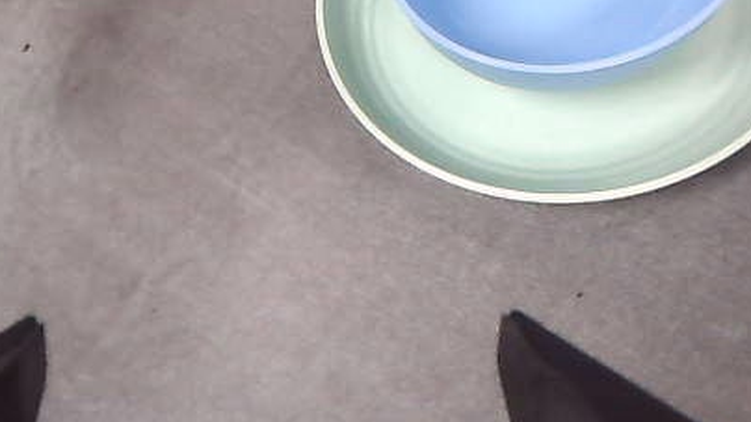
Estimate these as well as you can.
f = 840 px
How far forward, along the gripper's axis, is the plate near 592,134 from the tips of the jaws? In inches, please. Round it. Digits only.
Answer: 8
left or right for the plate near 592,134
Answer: right
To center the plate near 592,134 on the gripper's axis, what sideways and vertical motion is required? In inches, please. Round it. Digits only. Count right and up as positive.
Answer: (5, -2)
